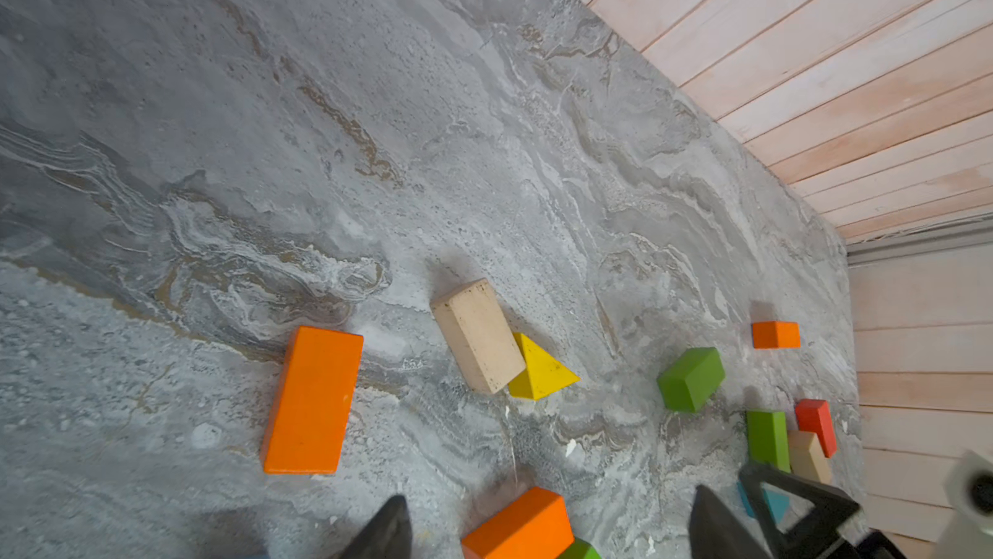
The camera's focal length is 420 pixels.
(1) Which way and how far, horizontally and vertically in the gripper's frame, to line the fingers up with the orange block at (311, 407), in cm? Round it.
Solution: 11 left, 5 down
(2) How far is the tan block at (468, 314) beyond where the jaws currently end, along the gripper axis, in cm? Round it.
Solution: 14
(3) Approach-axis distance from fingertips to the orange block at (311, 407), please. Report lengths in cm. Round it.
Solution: 8
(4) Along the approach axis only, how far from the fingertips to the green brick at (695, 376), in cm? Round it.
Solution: 22
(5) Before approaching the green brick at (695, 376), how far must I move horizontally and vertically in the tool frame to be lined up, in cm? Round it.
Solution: 12 right, 15 down
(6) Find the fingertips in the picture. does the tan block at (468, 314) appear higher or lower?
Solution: higher
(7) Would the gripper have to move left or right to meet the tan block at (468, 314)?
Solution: left
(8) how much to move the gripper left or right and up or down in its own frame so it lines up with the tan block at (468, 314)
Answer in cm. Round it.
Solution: 5 left, 4 down
